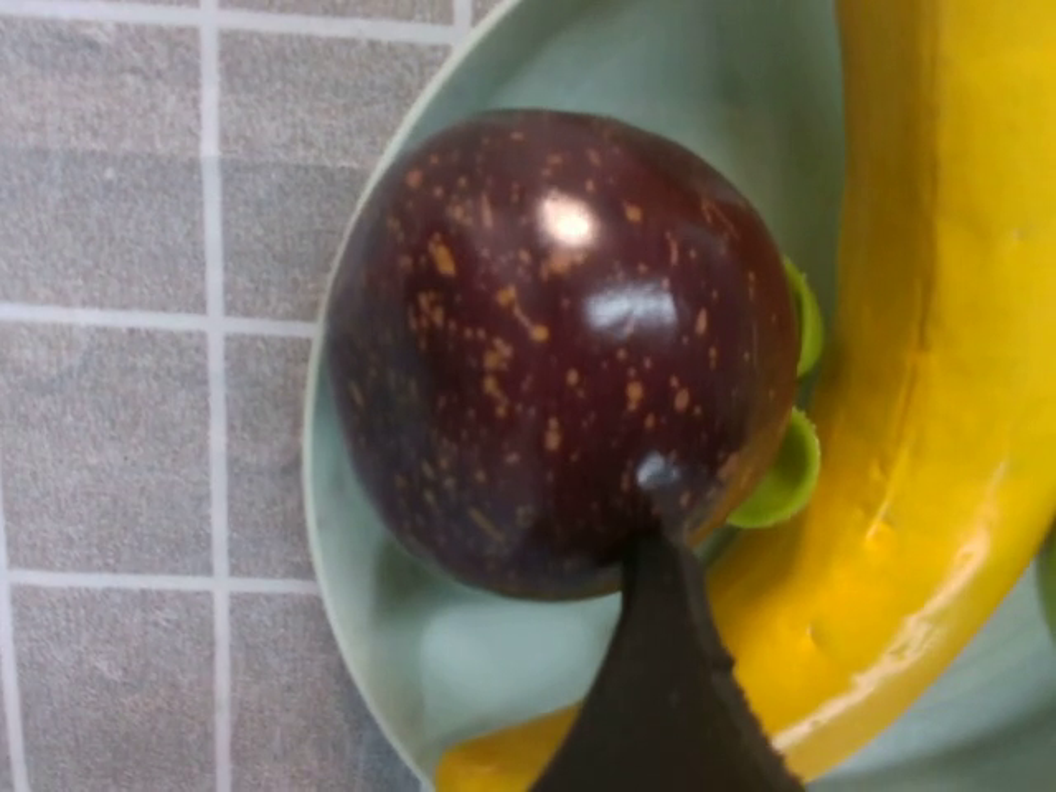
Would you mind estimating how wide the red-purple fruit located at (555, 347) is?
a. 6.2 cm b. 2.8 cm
a. 6.2 cm
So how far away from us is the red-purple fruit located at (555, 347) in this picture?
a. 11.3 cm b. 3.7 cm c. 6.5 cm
a. 11.3 cm
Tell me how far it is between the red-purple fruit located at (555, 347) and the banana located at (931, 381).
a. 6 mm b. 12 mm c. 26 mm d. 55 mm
d. 55 mm
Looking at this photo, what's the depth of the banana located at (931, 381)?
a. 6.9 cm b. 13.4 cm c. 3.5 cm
b. 13.4 cm
